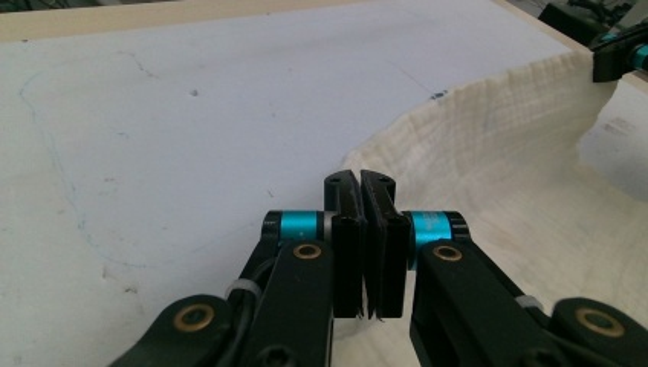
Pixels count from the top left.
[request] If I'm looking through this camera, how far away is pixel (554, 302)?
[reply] roughly 0.195 metres
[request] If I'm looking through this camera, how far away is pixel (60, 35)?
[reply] roughly 0.244 metres
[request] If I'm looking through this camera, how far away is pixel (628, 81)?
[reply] roughly 0.450 metres
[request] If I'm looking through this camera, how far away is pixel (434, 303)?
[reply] roughly 0.066 metres
